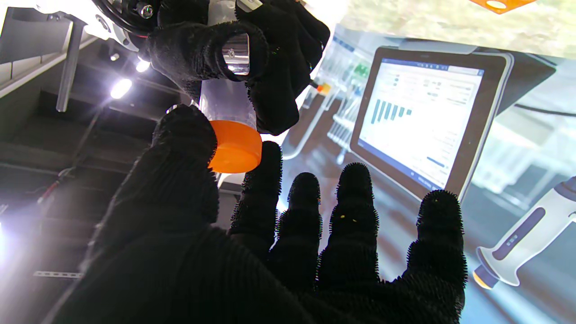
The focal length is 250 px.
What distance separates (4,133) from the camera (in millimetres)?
3155

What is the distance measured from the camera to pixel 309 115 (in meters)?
1.07

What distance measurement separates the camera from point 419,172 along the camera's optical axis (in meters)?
0.64

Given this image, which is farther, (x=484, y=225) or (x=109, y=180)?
(x=109, y=180)

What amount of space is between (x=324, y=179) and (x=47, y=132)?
455.1 centimetres

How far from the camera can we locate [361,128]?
0.83m

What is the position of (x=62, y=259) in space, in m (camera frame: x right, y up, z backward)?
(-1.965, -0.870, -2.138)

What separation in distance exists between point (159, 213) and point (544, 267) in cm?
63.2

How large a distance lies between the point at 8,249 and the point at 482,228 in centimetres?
322.3

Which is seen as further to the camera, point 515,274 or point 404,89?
point 404,89

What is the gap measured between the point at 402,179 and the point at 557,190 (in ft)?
0.96

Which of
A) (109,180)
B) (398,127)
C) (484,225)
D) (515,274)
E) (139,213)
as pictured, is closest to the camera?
(139,213)

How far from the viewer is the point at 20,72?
10.835 ft

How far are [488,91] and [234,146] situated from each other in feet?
2.26

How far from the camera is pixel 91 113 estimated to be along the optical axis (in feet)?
13.10

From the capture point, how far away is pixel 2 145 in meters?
3.01

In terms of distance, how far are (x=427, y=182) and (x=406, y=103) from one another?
24.5cm

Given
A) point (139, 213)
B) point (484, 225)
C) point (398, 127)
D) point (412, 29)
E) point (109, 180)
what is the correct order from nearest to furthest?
point (139, 213)
point (484, 225)
point (412, 29)
point (398, 127)
point (109, 180)

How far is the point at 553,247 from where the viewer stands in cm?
42.1

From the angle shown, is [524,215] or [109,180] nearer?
[524,215]

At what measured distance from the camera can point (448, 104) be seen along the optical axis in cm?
62.8

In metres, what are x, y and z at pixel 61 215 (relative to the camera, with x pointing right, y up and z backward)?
(-2.314, -0.560, -2.512)

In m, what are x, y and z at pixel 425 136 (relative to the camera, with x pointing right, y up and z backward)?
(0.373, 0.067, -0.656)
